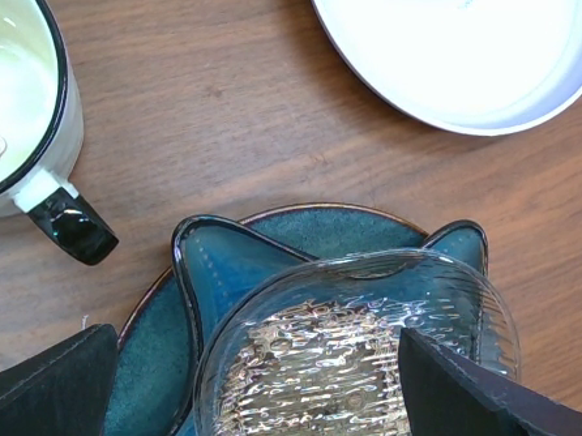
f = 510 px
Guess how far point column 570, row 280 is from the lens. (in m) 0.319
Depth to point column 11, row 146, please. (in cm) 22.3
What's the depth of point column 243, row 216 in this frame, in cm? 26.0
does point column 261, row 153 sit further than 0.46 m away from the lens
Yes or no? no
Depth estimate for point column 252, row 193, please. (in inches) 10.3
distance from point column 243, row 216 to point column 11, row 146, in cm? 11.0
